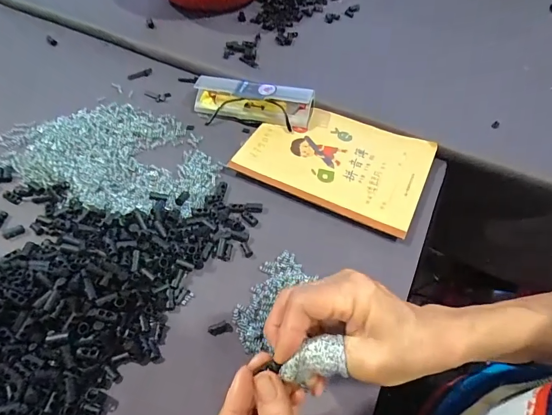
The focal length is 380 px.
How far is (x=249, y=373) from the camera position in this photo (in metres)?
0.235

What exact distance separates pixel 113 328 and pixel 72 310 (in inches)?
1.50

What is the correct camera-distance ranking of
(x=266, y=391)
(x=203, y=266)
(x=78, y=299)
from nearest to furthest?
(x=266, y=391), (x=78, y=299), (x=203, y=266)

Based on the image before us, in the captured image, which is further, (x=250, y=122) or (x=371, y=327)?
(x=250, y=122)

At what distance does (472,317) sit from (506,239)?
34.3cm

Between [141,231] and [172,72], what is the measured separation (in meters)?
0.301

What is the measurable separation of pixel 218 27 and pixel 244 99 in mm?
205

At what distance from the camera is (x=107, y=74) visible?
558mm

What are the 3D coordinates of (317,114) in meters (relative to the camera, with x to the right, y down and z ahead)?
(0.054, -0.122, 0.500)

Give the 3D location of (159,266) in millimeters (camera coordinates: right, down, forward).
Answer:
(-107, 54, 348)

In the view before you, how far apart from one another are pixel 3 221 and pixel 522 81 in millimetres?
714

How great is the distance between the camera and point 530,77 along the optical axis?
575mm

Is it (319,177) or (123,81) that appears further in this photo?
(123,81)

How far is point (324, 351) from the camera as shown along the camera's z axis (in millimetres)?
237

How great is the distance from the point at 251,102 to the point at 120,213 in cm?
22.1

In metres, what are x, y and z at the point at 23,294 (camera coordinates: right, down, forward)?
(-0.221, 0.076, 0.332)

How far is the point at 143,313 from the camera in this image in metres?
0.333

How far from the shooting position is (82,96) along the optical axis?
558mm

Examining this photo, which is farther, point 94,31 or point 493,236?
point 94,31

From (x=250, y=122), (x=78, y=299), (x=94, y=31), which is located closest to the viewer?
(x=78, y=299)

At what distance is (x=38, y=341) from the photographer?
0.313 m

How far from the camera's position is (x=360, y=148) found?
45.7 cm

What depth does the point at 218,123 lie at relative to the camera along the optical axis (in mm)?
492
